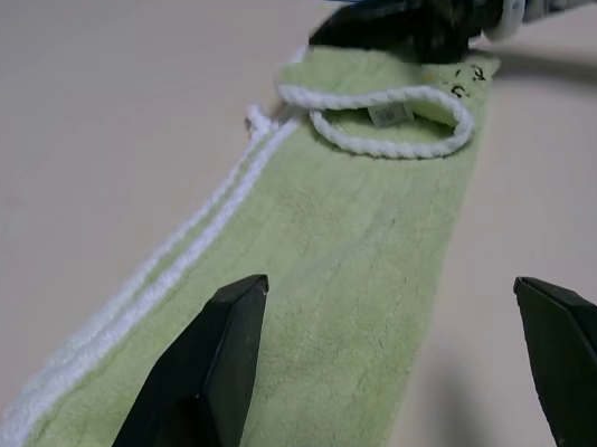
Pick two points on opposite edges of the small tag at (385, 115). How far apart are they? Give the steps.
Real span ≈ 2.4 cm
Edge pixels: (371, 118), (411, 111)
Span in pixels = √((411 − 371)² + (118 − 111)²) = 41 px
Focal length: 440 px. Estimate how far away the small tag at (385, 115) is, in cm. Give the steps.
Depth = focal length × real span ÷ span in pixels = 440 × 2.4 ÷ 41 = 25.8 cm
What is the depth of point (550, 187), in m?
0.24
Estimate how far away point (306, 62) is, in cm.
29.9
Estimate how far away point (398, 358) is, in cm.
16.5
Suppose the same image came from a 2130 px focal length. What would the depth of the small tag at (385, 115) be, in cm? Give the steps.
Depth = focal length × real span ÷ span in pixels = 2130 × 2.4 ÷ 41 = 124.7 cm
